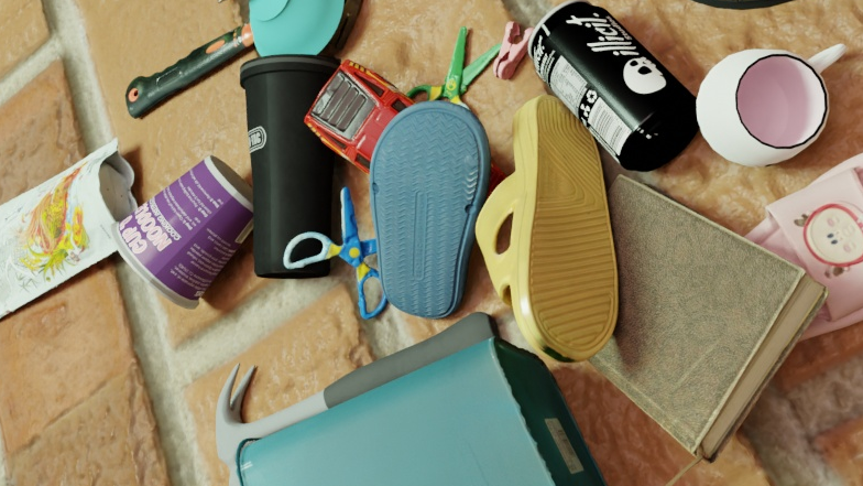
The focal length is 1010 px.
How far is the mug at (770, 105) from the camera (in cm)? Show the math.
Edge pixels: (695, 105), (829, 105)
Actual size parallel to the image plane ≈ 10.3 cm
Size in the image = 829 - 695 = 134 px
Depth = focal length · actual size / size in the image = 1010 · 10.3 / 134 = 77.6 cm
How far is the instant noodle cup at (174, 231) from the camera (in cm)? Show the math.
Edge pixels: (233, 170), (144, 279)
Actual size parallel to the image plane ≈ 14.5 cm
Size in the image = √((233 - 144)² + (279 - 170)²) = 141 px
Depth = focal length · actual size / size in the image = 1010 · 14.5 / 141 = 103.9 cm
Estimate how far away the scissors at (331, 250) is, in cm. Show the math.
Edge pixels: (298, 234), (379, 314)
Actual size parallel to the image plane ≈ 10.6 cm
Size in the image = √((379 - 298)² + (314 - 234)²) = 114 px
Depth = focal length · actual size / size in the image = 1010 · 10.6 / 114 = 93.9 cm
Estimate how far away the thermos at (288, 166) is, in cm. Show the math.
Edge pixels: (288, 55), (288, 278)
Actual size parallel to the image plane ≈ 21.9 cm
Size in the image = 278 - 55 = 223 px
Depth = focal length · actual size / size in the image = 1010 · 21.9 / 223 = 99.2 cm
